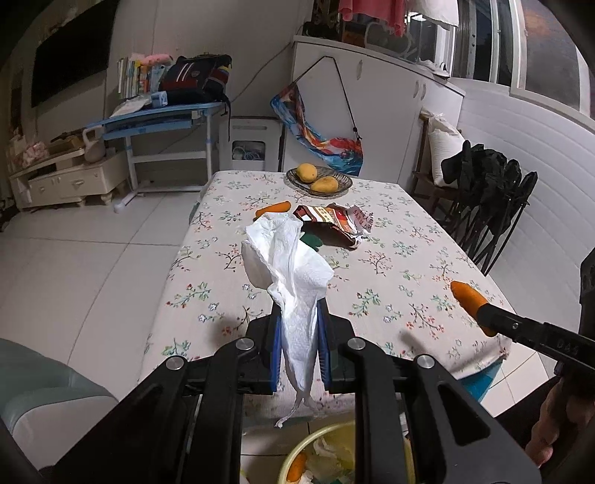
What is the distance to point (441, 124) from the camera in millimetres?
1080

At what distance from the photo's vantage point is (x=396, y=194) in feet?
1.771

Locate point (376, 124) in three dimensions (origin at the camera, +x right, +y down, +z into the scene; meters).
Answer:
(0.478, -0.700, 1.179)

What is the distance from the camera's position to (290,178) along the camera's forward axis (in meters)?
0.501

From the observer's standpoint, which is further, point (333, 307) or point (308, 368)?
point (333, 307)

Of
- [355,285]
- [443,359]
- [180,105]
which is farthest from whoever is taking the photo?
[180,105]

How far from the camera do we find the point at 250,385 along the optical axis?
6.3cm

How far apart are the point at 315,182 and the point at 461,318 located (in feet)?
1.230

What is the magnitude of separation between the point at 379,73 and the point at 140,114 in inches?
50.29

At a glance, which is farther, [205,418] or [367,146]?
[367,146]

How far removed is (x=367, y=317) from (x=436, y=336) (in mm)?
89

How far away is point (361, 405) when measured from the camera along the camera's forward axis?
49mm

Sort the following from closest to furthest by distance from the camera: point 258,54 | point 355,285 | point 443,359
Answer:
point 443,359 → point 355,285 → point 258,54

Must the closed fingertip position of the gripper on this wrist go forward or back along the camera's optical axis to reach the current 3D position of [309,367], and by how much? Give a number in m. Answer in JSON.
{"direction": "back", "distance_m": 0.035}

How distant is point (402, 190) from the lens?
0.565 m

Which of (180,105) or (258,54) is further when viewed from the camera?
(258,54)

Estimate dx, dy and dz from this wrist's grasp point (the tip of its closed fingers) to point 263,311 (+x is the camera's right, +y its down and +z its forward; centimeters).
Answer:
(-3.4, 3.7, 9.8)

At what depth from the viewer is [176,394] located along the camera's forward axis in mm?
50

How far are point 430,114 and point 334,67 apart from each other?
676mm

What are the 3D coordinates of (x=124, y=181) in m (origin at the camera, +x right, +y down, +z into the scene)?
(-1.222, -0.427, 1.257)

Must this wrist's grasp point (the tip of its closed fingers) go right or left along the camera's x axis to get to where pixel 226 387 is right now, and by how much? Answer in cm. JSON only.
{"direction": "left", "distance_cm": 2.0}

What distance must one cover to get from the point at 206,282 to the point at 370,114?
1306 mm

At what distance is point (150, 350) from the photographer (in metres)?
0.164

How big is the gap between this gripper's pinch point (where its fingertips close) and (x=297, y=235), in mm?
38

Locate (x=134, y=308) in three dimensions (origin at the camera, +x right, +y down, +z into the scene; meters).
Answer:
(-0.568, 0.235, 0.634)

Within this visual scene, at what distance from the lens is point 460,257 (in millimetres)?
342

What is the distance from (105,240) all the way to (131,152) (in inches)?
24.86
